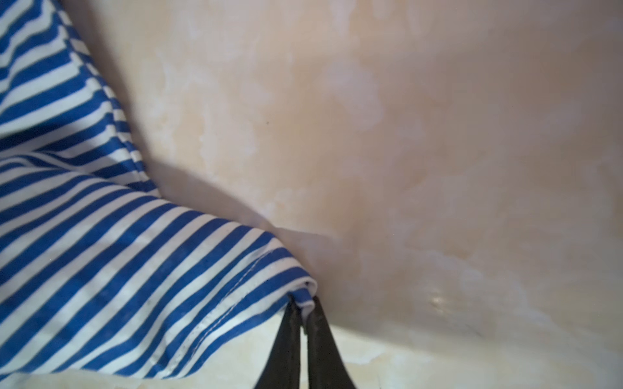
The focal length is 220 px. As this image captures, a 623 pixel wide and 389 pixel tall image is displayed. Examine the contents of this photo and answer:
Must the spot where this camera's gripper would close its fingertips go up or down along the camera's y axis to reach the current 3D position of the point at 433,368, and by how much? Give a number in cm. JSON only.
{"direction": "down", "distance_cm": 2.1}

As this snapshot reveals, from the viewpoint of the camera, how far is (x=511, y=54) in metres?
0.07

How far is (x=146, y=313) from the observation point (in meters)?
0.09

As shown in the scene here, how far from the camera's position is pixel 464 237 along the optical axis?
80mm

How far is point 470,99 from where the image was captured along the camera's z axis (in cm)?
7.2

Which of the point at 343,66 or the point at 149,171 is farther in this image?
the point at 149,171

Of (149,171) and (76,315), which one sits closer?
(76,315)

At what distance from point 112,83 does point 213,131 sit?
0.05 m

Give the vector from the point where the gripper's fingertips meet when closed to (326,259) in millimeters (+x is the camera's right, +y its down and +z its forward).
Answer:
(11, -21, -1)

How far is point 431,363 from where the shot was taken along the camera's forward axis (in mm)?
91

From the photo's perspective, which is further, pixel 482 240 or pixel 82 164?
pixel 82 164

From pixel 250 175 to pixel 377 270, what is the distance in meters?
0.07

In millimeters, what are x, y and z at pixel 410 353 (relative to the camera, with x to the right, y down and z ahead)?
(45, 66, 92)

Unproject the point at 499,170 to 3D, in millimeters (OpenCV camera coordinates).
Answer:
(66, -5, 74)

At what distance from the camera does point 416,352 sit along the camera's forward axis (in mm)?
91

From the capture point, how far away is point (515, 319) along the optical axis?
0.08m

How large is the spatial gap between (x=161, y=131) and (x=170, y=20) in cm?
4.4

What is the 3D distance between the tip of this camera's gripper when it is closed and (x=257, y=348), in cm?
3.9

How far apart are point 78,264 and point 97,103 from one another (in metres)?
0.06

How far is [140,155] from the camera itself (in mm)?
103

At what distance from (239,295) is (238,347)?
4.3 cm

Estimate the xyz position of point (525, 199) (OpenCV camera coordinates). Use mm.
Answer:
(75, 4, 73)

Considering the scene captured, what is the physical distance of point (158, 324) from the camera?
9.2 centimetres

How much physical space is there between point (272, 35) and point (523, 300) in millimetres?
130

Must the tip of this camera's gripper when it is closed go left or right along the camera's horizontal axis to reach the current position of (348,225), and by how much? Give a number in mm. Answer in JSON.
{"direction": "right", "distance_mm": 19}
